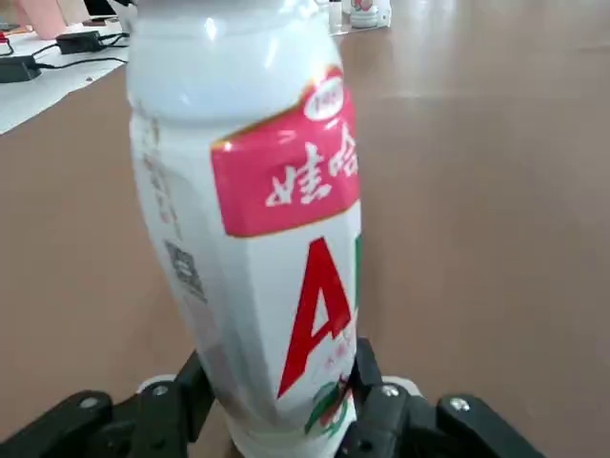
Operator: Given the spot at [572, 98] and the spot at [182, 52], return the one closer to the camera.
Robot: The spot at [182, 52]
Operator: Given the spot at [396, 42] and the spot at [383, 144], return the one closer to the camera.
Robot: The spot at [383, 144]
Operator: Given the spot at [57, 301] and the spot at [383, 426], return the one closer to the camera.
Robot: The spot at [383, 426]
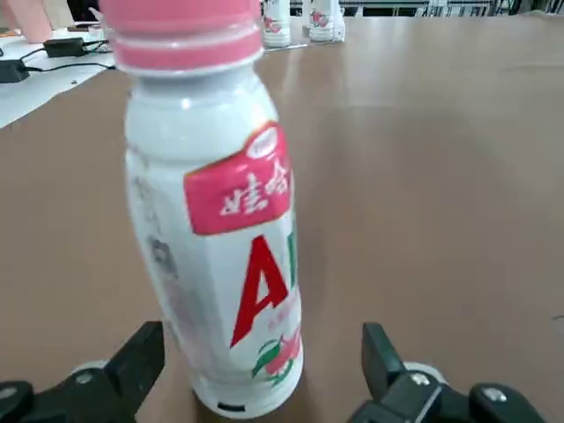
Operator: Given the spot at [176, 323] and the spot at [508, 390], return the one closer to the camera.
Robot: The spot at [508, 390]
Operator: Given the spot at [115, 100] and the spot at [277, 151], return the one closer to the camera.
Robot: The spot at [277, 151]
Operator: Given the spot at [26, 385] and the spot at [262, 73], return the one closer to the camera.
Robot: The spot at [26, 385]
